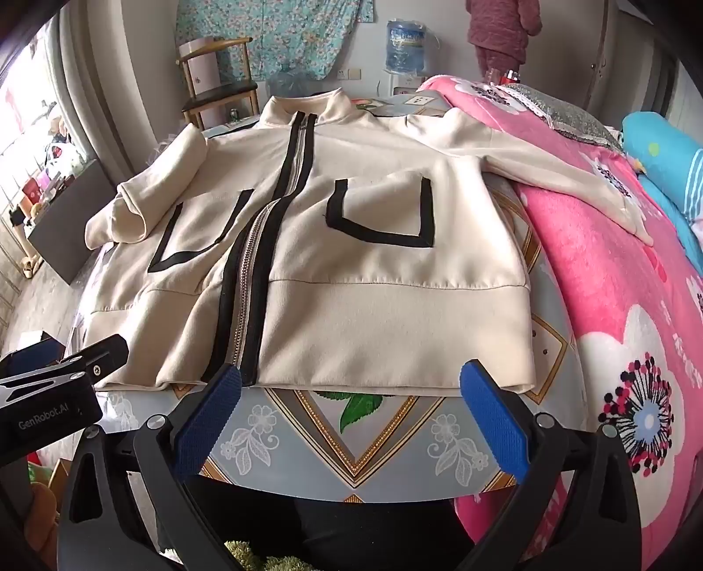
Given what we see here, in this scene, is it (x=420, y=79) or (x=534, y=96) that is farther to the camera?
(x=420, y=79)

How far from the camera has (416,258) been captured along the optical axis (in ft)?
0.82

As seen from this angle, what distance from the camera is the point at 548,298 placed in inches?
8.34

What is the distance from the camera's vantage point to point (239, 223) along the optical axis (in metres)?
0.26

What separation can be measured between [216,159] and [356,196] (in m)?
0.26

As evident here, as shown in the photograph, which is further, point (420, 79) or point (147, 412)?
point (420, 79)

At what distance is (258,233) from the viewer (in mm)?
231

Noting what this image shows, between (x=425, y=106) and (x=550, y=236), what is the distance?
0.41 meters

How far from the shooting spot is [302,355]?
190 millimetres

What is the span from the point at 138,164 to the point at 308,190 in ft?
5.83

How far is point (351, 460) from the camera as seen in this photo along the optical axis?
159mm

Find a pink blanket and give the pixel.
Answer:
[615, 286]

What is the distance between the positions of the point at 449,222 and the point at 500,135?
27.0 cm

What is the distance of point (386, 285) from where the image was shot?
0.23 m

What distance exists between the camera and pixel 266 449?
0.16 m

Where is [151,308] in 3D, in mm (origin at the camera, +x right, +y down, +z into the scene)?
(-169, 15, 186)

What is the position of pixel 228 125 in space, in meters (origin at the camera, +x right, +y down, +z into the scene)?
(-0.285, -0.390, 0.506)

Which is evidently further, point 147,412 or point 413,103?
point 413,103
